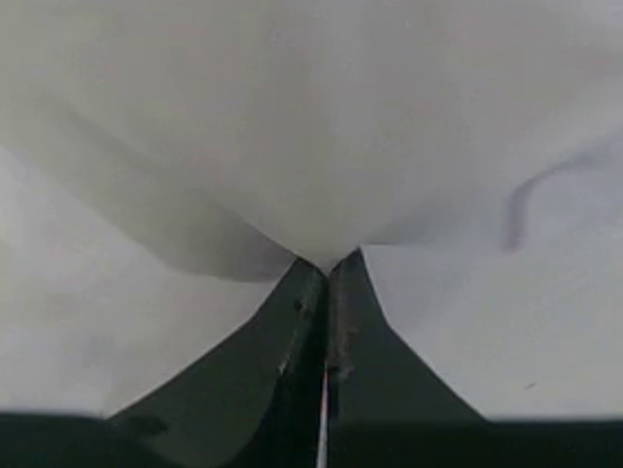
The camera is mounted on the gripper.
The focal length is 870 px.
the surface at x=445, y=250 camera distance: 24.9cm.
the surface at x=427, y=334 vs the surface at x=60, y=91 farther: The surface at x=427, y=334.
depth reading for the surface at x=579, y=259: 26.3cm.
real distance the surface at x=427, y=334 to the surface at x=445, y=250: 2.9cm.
the surface at x=56, y=334 z distance from camera: 23.7cm.
the surface at x=389, y=144 ↔ the surface at x=312, y=71 distance: 3.0cm.
